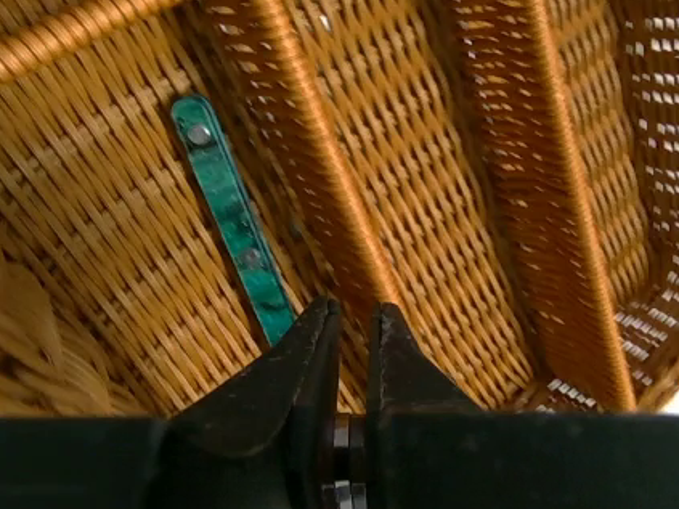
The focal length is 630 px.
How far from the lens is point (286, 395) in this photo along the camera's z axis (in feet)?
0.293

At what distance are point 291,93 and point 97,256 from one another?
8.7 centimetres

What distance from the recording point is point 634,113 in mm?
305

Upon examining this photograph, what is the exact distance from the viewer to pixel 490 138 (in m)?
0.257

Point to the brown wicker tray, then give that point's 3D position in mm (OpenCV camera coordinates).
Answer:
[567,158], at (84, -35, 226)

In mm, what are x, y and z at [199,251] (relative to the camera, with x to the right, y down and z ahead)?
(-48, -1, 223)

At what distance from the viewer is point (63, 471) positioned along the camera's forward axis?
0.114 ft

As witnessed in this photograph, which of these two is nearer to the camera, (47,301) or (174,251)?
(47,301)

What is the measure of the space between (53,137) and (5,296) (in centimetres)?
5.3

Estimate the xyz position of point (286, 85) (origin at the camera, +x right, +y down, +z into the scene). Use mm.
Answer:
(-14, -44, 165)

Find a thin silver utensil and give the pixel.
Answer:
[339, 501]

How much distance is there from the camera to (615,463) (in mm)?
32

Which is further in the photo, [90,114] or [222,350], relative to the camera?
[222,350]

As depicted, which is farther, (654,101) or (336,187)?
(654,101)

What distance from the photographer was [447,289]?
28.8 cm

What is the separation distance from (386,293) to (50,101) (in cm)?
11.5

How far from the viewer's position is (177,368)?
0.234 meters

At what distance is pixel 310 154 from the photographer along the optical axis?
0.182 m
